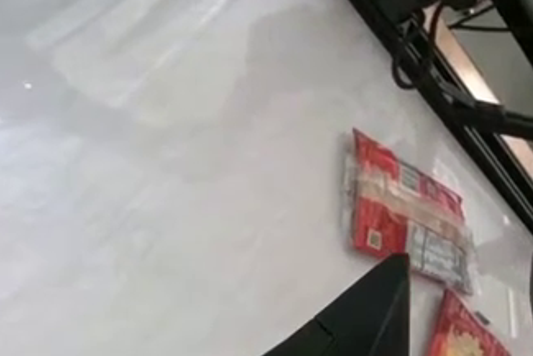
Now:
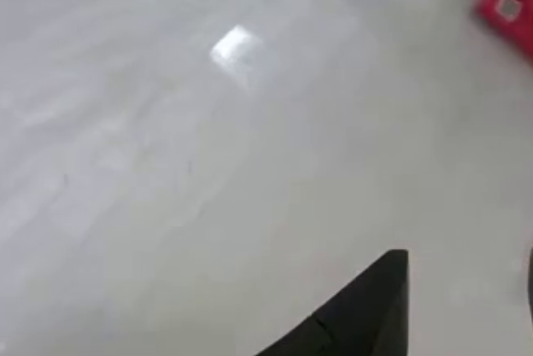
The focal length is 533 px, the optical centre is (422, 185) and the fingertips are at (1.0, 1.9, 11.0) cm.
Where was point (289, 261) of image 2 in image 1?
out of view
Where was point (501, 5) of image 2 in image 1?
[370, 239]
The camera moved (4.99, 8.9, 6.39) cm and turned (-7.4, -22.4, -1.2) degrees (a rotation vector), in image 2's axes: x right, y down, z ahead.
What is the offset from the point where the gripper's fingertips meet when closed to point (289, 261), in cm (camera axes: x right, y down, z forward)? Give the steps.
Match in image 1: out of view, so can't triangulate
Estimated depth ~ 21.5 cm
Right of the camera = (x - centre x) * depth / focal length = (289 - 422) * 21.5 / 533 = -5.4 cm
Down from the camera = (y - centre y) * depth / focal length = (261 - 185) * 21.5 / 533 = 3.1 cm
Offset = (right, down, depth) - fingertips = (-5.4, 3.1, 21.5) - (1.0, 1.9, 11.0) = (-6.4, 1.2, 10.5) cm
Between the fingers? no
